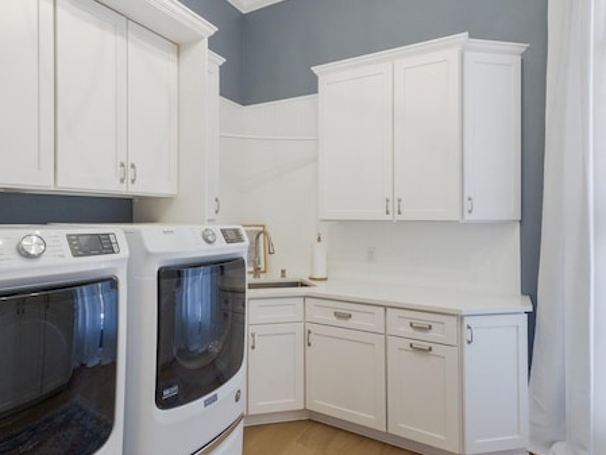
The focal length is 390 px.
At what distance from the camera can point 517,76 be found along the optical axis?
8.47ft

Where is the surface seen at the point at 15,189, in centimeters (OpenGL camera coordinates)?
(-116, 15, -143)

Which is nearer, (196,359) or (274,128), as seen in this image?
(196,359)

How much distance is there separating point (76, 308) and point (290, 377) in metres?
1.78

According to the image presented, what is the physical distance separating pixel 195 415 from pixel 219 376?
0.19 metres

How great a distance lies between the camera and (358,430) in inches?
99.2

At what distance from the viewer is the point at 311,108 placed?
3.23m

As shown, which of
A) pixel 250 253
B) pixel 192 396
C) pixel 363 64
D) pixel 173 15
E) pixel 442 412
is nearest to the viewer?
pixel 192 396

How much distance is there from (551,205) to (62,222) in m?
2.69

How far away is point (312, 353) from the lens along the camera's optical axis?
2.57m

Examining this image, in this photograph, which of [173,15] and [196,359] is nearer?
[196,359]

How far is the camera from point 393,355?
92.6 inches

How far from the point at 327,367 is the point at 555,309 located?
1.32 m

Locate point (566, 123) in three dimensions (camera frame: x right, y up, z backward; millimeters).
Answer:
(1410, 568, -2324)

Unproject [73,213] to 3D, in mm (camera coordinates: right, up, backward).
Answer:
(-1243, 72, -1959)

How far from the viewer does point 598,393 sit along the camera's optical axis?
216 centimetres

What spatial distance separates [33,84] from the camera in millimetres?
1412

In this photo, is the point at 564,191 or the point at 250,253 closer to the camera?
the point at 564,191

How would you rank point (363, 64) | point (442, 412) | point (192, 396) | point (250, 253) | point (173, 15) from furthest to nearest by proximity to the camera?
point (250, 253) > point (363, 64) > point (442, 412) > point (173, 15) > point (192, 396)

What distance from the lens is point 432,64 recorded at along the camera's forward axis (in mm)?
2520

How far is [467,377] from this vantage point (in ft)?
7.24

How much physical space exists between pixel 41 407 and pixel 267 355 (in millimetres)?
1625

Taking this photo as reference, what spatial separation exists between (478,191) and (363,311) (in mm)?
1003
